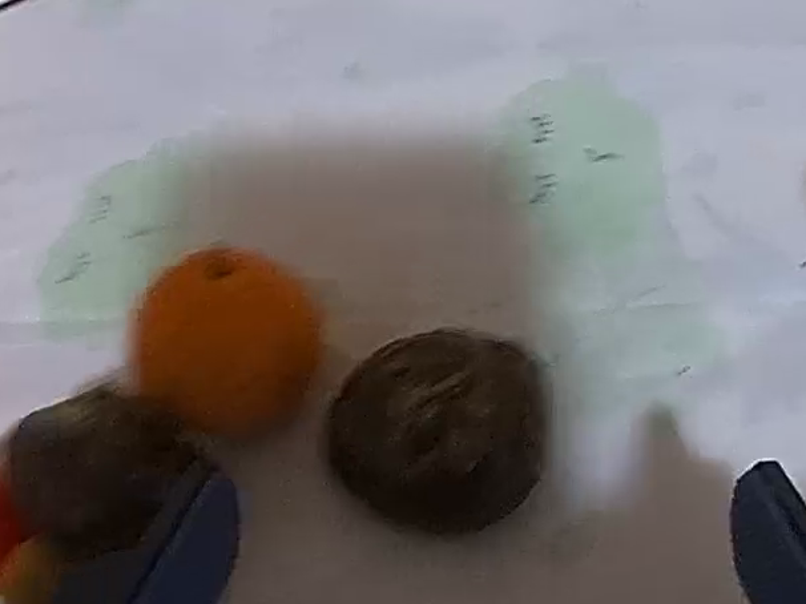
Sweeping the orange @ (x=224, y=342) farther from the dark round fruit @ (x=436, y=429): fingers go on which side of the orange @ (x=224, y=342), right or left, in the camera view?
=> Right
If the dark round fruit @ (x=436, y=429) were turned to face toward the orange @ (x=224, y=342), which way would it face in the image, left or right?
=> Left
